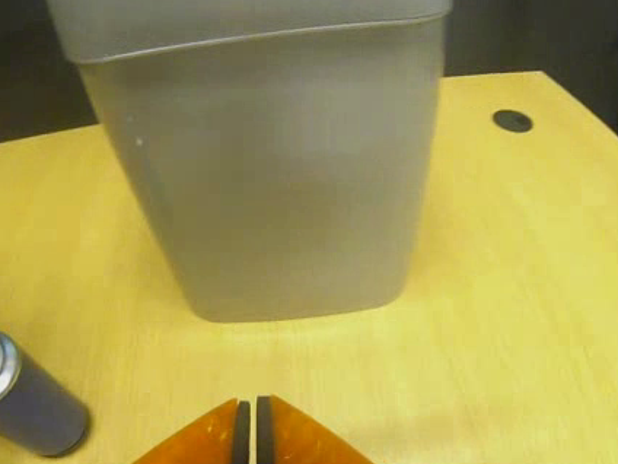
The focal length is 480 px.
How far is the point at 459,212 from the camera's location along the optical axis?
435 mm

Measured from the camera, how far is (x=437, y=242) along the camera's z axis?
40.7cm

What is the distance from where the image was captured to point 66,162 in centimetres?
52.7

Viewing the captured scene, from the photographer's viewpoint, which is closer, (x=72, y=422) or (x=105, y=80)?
(x=105, y=80)

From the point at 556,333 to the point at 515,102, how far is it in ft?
1.35

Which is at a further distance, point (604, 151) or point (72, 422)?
point (604, 151)

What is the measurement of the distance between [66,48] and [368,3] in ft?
0.45

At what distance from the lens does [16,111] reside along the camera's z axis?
0.55m

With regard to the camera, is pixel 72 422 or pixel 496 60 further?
pixel 496 60

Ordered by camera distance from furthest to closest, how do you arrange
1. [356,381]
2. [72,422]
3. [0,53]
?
[0,53] > [356,381] > [72,422]

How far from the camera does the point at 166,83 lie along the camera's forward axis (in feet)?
0.62

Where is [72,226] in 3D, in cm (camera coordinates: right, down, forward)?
(-24.3, -0.3, 43.8)

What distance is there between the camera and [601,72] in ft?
2.17

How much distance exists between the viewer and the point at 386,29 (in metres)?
0.18

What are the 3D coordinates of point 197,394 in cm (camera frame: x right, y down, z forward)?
(-7.5, 13.0, 30.3)

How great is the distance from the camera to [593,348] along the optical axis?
12.27 inches

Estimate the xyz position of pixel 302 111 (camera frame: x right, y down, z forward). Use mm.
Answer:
(-2, -63, 210)

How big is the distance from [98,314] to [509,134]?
51.0cm

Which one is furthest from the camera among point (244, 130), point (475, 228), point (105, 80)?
point (475, 228)

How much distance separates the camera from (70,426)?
25.2cm

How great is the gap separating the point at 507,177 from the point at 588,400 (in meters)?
0.28

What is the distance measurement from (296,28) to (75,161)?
0.46 meters

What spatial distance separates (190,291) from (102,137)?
0.37 meters
